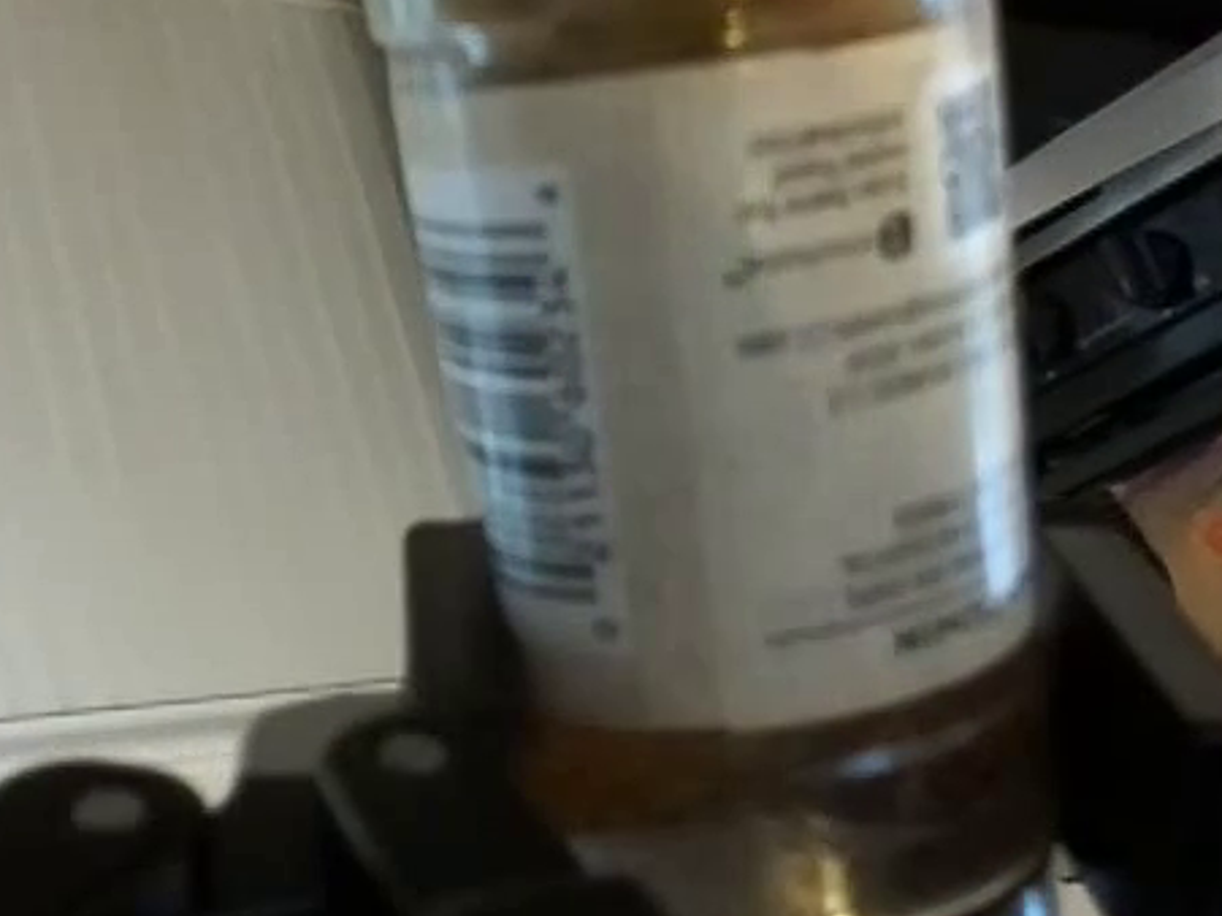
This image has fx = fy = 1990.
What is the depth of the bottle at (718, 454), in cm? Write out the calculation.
Physical span ≈ 3.9 cm
Edge pixels: (475, 492), (1024, 407)
Span in pixels = √((1024 - 475)² + (492 - 407)²) = 556 px
Distance = focal length × physical span / span in pixels = 1990 × 3.9 / 556 = 14.0 cm
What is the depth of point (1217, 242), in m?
1.306
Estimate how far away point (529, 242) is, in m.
0.133
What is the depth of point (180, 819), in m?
0.117
